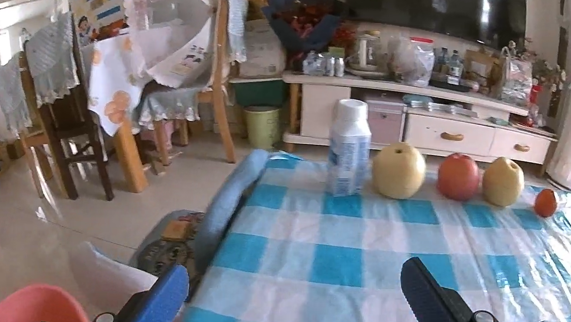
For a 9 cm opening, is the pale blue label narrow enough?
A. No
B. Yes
B
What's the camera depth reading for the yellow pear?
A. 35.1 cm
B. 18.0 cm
A
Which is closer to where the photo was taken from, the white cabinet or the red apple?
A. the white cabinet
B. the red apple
B
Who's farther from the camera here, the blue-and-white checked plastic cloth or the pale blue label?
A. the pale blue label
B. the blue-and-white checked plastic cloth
A
